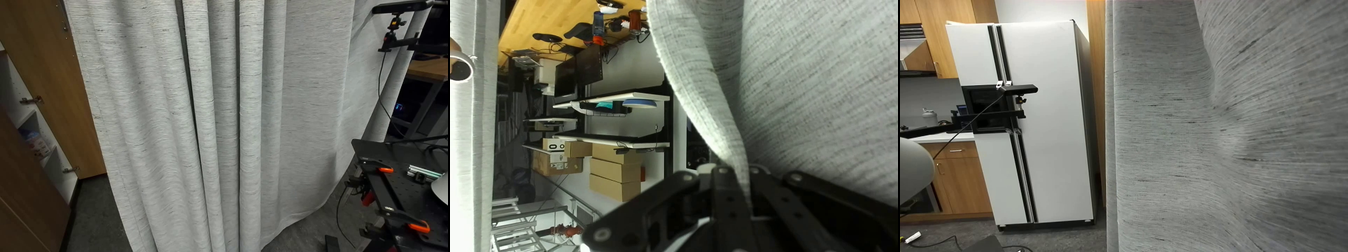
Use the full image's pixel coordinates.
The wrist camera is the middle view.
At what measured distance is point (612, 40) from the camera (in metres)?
2.39

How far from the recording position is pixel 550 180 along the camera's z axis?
402.7 cm

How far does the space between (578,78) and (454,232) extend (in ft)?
5.68

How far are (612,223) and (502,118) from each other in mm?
4681

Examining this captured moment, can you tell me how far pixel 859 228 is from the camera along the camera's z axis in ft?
0.32

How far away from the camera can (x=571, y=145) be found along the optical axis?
223.7 centimetres

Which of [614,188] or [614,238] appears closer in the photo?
[614,238]

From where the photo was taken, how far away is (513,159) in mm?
4116

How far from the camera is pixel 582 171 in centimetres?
319.9

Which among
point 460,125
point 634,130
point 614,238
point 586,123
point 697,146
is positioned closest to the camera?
point 614,238

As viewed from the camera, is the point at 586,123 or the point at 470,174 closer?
the point at 470,174

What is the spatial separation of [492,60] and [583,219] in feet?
8.33

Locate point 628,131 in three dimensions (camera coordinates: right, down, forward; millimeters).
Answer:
(-420, 39, 2314)

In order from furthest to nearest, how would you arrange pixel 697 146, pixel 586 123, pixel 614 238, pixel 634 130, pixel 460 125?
pixel 586 123, pixel 634 130, pixel 697 146, pixel 460 125, pixel 614 238

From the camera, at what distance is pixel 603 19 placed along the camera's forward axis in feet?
6.14

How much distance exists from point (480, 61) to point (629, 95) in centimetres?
83.3

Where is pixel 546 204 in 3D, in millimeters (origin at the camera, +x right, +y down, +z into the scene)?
(-1657, 1009, 3325)

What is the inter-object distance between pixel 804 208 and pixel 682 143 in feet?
5.57

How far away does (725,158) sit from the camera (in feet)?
0.43

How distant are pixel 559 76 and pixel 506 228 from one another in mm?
1644

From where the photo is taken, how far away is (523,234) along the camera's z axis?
2512 millimetres

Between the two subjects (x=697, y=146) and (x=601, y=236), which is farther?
(x=697, y=146)

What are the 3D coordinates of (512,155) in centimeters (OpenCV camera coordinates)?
(-259.9, 45.7, 411.3)
